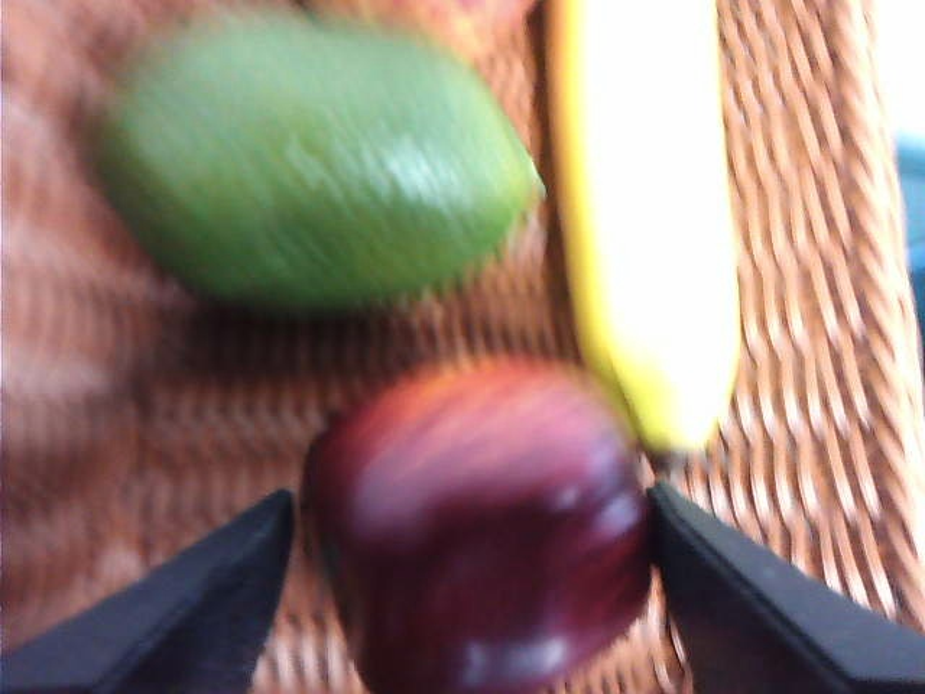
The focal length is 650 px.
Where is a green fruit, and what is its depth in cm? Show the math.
Pixel: (312, 174)
Endpoints: (101, 146), (541, 184)
Apparent span = sqrt((541 - 101)**2 + (184 - 146)**2) = 442 px
Physical span ~ 8.3 cm
Distance = focal length * physical span / apparent span = 650 * 8.3 / 442 = 12.2 cm
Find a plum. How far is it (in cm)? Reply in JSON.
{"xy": [477, 535], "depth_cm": 9.9}
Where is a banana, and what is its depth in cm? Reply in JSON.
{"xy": [642, 219], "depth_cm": 14.8}
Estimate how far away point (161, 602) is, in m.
0.084
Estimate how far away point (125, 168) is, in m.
0.110
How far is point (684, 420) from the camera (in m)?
0.142
